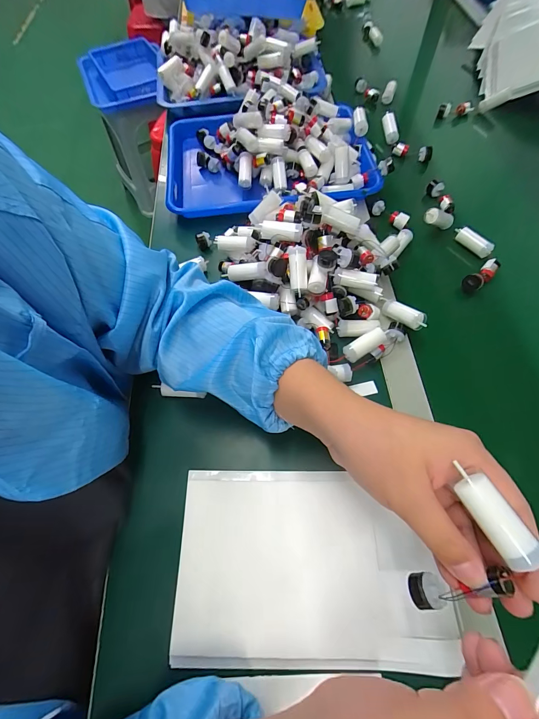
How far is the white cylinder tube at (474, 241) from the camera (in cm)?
45.4
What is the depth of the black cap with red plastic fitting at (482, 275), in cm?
42.7
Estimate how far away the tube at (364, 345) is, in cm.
36.6
